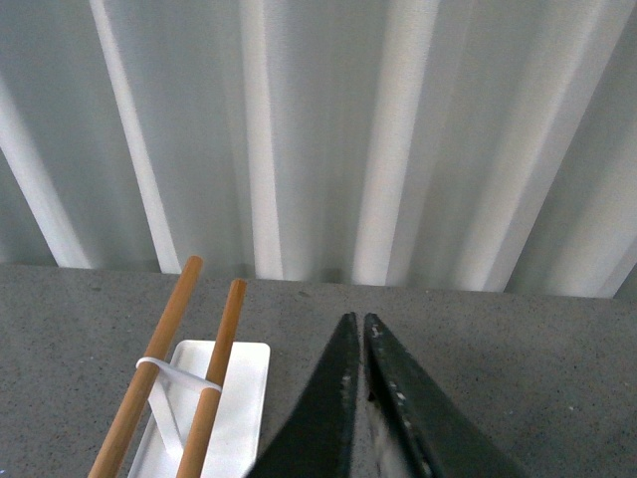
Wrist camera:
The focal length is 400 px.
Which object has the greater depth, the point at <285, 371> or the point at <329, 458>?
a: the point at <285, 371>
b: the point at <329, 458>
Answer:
a: the point at <285, 371>
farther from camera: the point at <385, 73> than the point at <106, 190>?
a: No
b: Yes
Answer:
a: No
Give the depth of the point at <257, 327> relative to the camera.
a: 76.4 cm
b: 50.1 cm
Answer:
b: 50.1 cm
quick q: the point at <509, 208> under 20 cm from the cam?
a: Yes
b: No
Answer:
b: No
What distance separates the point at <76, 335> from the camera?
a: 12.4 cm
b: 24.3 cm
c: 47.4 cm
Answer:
c: 47.4 cm
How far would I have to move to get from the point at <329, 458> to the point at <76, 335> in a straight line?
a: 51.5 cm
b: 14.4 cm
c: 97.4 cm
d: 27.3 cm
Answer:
a: 51.5 cm
